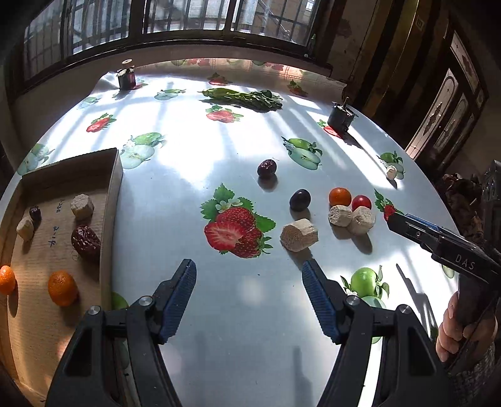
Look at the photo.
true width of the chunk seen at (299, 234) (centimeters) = 4
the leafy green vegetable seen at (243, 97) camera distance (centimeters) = 38
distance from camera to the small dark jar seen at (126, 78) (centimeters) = 38
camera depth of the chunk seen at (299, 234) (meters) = 0.17
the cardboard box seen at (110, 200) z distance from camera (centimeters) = 15
